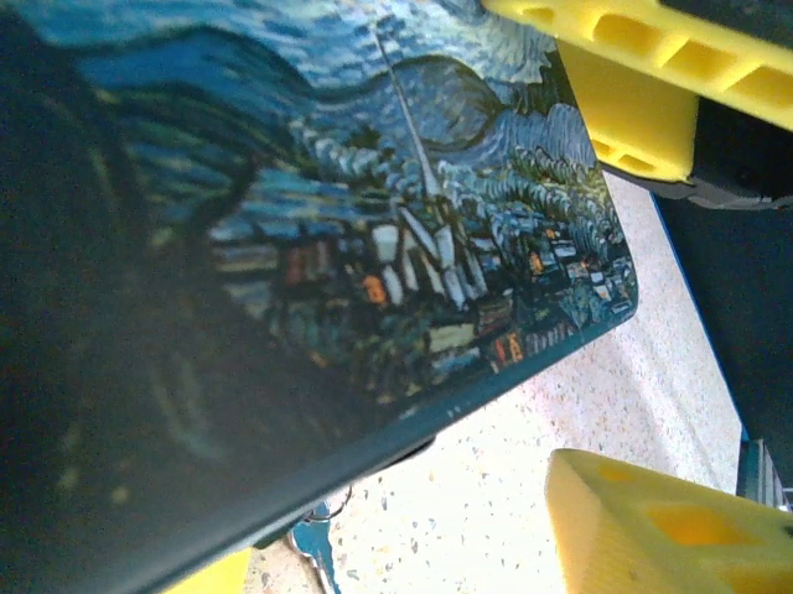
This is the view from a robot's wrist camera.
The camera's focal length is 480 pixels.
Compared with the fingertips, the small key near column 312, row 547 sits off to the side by 2.1 cm to the left.
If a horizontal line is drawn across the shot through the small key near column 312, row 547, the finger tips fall above it.
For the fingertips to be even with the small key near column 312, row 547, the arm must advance 0.6 cm.
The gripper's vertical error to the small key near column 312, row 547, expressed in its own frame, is 3.2 cm down.
